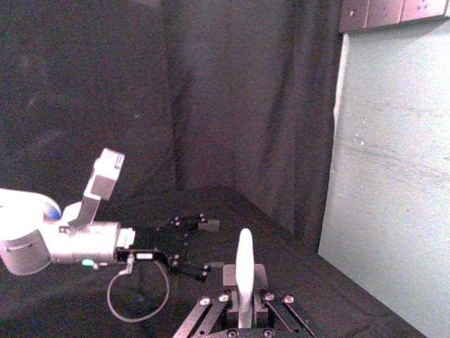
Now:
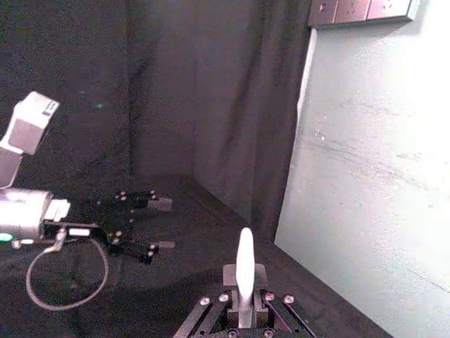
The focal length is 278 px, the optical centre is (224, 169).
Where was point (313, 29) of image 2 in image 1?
[346, 35]
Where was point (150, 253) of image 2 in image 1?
[204, 273]
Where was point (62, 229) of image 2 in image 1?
[131, 255]
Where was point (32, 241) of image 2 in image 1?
[108, 263]
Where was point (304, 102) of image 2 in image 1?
[341, 107]
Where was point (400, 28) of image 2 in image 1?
[437, 28]
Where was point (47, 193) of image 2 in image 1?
[117, 224]
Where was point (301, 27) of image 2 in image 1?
[332, 34]
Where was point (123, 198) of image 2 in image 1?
[177, 223]
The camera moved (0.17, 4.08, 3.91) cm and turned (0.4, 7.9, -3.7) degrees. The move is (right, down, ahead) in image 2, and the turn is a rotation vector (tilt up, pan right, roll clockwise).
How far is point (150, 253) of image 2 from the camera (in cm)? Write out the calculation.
Match in image 1: (204, 273)
Lens distortion: small
Without the rotation = (204, 273) rotated by (-0.4, -7.9, 3.7) degrees = (158, 275)
Shift in y = 275 - 253 = 22 px
Pixels from centre = 275 - 169 = 106 px
Depth = (focal length · move down - pixels from centre · move ahead) / shift = (278 · 4.08 - 106 · 3.91) / 22 = (1134.24 - 414.46) / 22 = 719.78 / 22 = 32.7 cm
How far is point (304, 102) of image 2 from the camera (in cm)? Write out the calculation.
Match in image 1: (341, 107)
Lens distortion: small
Without the rotation = (341, 107) rotated by (-0.4, -7.9, 3.7) degrees = (301, 118)
Shift in y = 118 - 102 = 16 px
Pixels from centre = 118 - 169 = -51 px
Depth = (focal length · move down - pixels from centre · move ahead) / shift = (278 · 4.08 - (-51) · 3.91) / 16 = (1134.24 - (-199.41)) / 16 = 1333.65 / 16 = 83.4 cm
